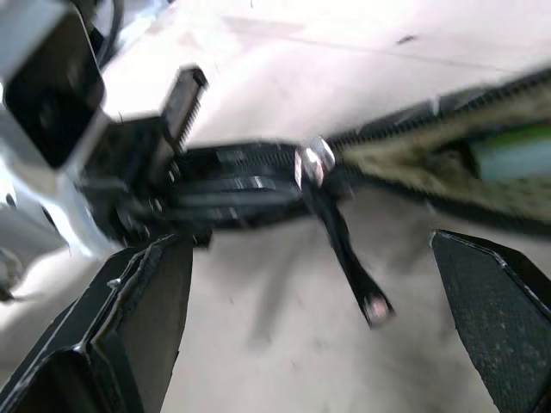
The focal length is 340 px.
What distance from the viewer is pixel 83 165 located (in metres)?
0.127

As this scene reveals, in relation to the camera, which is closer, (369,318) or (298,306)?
(369,318)

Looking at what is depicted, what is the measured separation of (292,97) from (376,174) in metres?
0.169

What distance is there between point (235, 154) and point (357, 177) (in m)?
0.047

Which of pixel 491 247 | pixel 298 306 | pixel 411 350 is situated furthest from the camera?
pixel 298 306

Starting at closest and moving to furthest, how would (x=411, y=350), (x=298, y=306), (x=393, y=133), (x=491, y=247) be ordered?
(x=491, y=247) → (x=393, y=133) → (x=411, y=350) → (x=298, y=306)

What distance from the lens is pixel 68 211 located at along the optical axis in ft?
0.421

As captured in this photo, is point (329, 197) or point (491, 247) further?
point (329, 197)

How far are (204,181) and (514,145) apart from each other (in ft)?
0.328

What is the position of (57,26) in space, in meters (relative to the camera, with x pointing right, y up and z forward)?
(-0.064, 0.054, 0.100)

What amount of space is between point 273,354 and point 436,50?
0.205 metres

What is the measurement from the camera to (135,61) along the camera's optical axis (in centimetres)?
45.3

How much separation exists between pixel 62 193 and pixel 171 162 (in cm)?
4.2

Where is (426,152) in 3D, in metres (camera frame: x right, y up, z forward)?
(0.044, 0.016, 0.097)

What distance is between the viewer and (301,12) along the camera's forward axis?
315mm

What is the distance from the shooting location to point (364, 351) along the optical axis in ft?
0.435

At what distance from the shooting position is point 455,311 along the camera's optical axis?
90 mm

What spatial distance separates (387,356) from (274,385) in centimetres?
5.1

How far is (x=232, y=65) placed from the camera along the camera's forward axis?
0.321 metres

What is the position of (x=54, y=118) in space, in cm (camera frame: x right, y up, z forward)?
(-7.1, 2.9, 10.9)

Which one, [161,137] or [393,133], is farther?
[161,137]

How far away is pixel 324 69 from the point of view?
0.833ft

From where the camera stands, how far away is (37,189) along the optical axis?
121 mm
